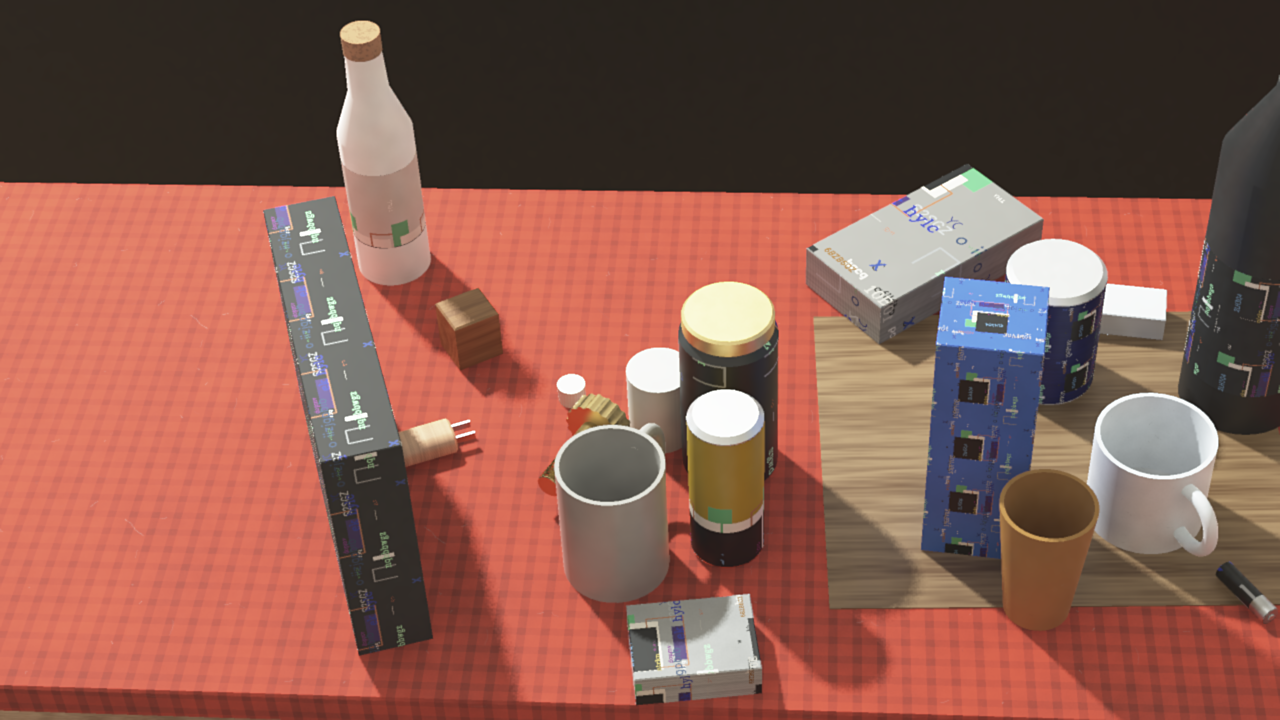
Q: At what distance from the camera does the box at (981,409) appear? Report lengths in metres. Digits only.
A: 1.47
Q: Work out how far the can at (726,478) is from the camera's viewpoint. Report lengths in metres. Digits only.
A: 1.50
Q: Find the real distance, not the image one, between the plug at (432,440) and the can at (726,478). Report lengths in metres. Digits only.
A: 0.26
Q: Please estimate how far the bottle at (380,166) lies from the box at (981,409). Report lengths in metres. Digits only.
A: 0.53
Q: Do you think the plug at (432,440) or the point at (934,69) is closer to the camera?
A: plug at (432,440)
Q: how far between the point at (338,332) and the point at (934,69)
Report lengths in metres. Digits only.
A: 0.84
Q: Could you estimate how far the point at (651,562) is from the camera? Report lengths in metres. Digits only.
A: 1.54
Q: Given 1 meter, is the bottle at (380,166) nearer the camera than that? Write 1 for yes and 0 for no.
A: 0
